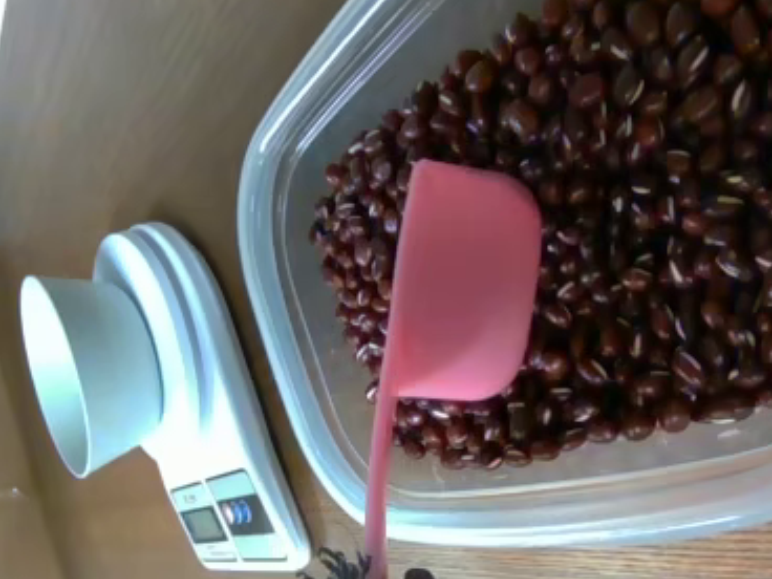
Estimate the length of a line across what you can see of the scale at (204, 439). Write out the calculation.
Actual span ≈ 22.0 cm
Edges: (97, 255), (208, 567)
Span in pixels = sqrt((208 - 97)^2 + (567 - 255)^2) = 331 px
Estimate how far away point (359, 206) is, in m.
0.184
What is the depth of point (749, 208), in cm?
12.7
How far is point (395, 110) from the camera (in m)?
0.169
